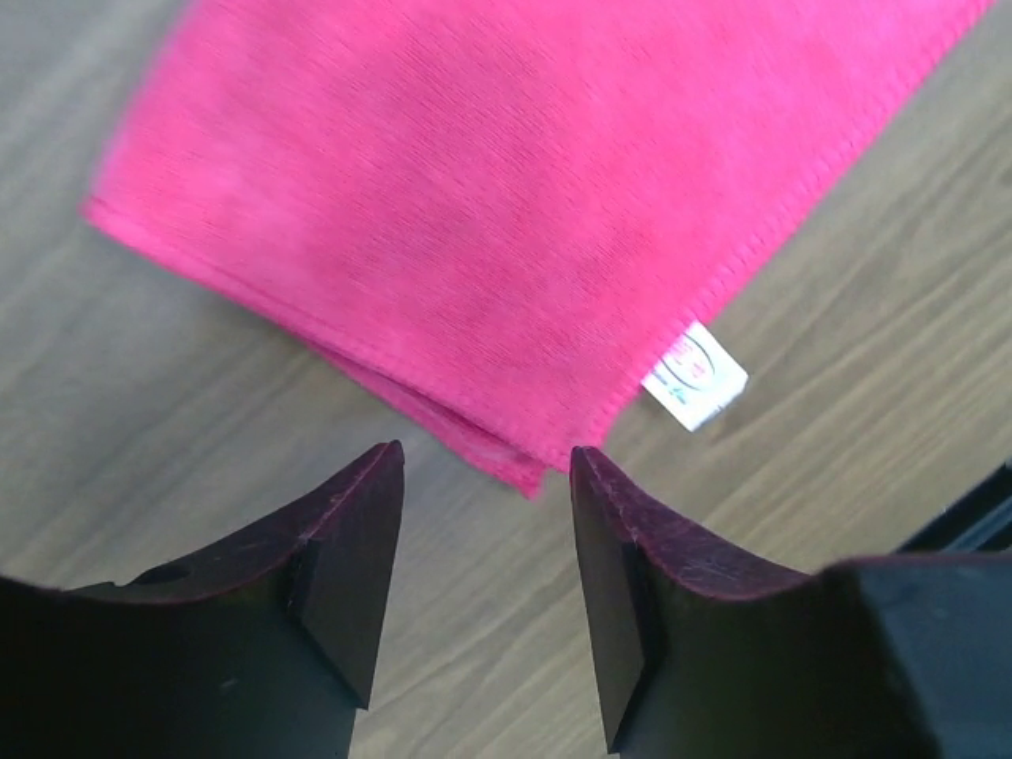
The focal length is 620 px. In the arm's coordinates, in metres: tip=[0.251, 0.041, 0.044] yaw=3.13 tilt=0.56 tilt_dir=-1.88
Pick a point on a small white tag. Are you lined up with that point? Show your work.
Small white tag: pixel (698, 378)
Where the gripper would land: (473, 416)
Gap right in the picture ~ 0.069 m
Gap up in the picture ~ 0.005 m
Picture right, in the arm's axes = (cos(yaw), sin(yaw)) = (cos(3.13), sin(3.13)) = (-1.000, 0.012)
Picture up, in the arm's axes = (-sin(yaw), cos(yaw)) = (-0.012, -1.000)
Move = gap right * picture right + gap up * picture up = 0.069 * (-1.000, 0.012) + 0.005 * (-0.012, -1.000) = (-0.069, -0.004) m
Target = tip + move = (0.251, 0.041) + (-0.069, -0.004) = (0.182, 0.037) m
Distance to move = sqrt((-0.069)**2 + (-0.004)**2) = 0.069 m
Lined up (within 0.02 m)? 0.069 >= 0.02, so no
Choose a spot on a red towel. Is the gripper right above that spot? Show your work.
Red towel: pixel (490, 198)
Where the gripper would land: (473, 416)
Gap right in the picture ~ 0.006 m
Gap up in the picture ~ 0.058 m
Picture right, in the arm's axes = (cos(yaw), sin(yaw)) = (cos(3.13), sin(3.13)) = (-1.000, 0.012)
Picture up, in the arm's axes = (-sin(yaw), cos(yaw)) = (-0.012, -1.000)
Move = gap right * picture right + gap up * picture up = 0.006 * (-1.000, 0.012) + 0.058 * (-0.012, -1.000) = (-0.007, -0.058) m
Target = tip + move = (0.251, 0.041) + (-0.007, -0.058) = (0.244, -0.017) m
Distance to move = sqrt((-0.007)**2 + (-0.058)**2) = 0.058 m
Lined up (within 0.02 m)? 0.058 >= 0.02, so no
